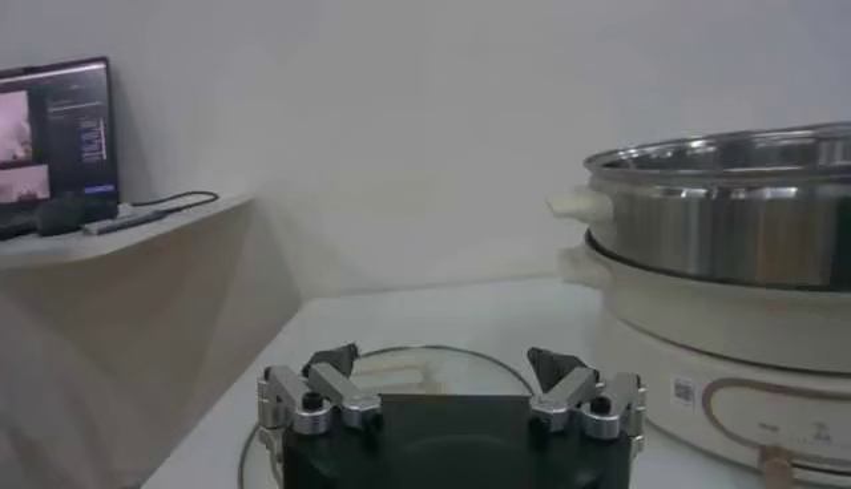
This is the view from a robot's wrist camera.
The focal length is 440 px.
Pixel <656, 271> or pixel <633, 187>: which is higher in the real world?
It's pixel <633, 187>.
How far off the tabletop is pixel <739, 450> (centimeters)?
It's 2.6 centimetres up.
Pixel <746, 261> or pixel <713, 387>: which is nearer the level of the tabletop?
It's pixel <713, 387>.
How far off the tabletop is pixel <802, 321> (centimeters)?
Its height is 13.4 centimetres.
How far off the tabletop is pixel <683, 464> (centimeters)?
Its height is 0.0 centimetres.
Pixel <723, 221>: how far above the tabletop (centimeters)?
Its height is 19.6 centimetres.
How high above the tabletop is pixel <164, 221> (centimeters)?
Its height is 20.4 centimetres.
